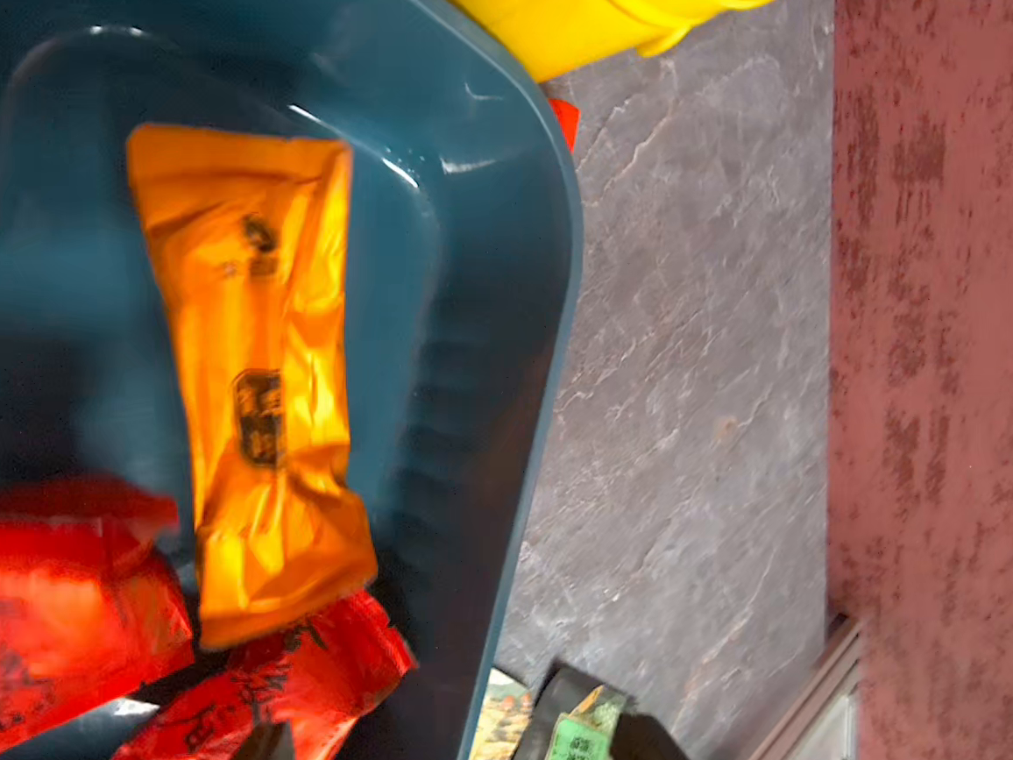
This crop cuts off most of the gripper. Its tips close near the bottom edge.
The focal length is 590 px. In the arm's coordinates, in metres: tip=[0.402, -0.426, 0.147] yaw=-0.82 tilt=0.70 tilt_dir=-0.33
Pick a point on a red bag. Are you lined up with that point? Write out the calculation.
Red bag: at (44, 594)
Spot straight below the gripper: (262, 557)
Offset right in the picture: about -0.052 m
Offset up in the picture: about 0.007 m, after correcting for the viewing angle (in raw pixels, the point is below the landing spot)
Picture right, in the arm's axes = (cos(yaw), sin(yaw)) = (cos(-0.82), sin(-0.82)) = (0.682, -0.731)
Picture up, in the arm's axes = (-sin(yaw), cos(yaw)) = (0.731, 0.682)
Move = offset right * picture right + offset up * picture up = -0.052 * (0.682, -0.731) + 0.007 * (0.731, 0.682) = (-0.030, 0.043) m
New position = tip + move = (0.402, -0.426) + (-0.030, 0.043) = (0.372, -0.383) m
Length of the move = sqrt((-0.030)^2 + 0.043^2) = 0.052 m
Lined up (within 0.02 m)? 0.052 >= 0.02, so no
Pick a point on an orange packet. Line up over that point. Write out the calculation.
Orange packet: at (243, 203)
Spot straight below the gripper: (262, 557)
Offset right in the picture: about -0.001 m
Offset up in the picture: about 0.091 m
Picture right, in the arm's axes = (cos(yaw), sin(yaw)) = (cos(-0.82), sin(-0.82)) = (0.682, -0.731)
Picture up, in the arm's axes = (-sin(yaw), cos(yaw)) = (0.731, 0.682)
Move = offset right * picture right + offset up * picture up = -0.001 * (0.682, -0.731) + 0.091 * (0.731, 0.682) = (0.066, 0.063) m
New position = tip + move = (0.402, -0.426) + (0.066, 0.063) = (0.468, -0.363) m
Length of the move = sqrt(0.066^2 + 0.063^2) = 0.091 m
Lined up to begin with (within 0.02 m)? 0.091 >= 0.02, so no
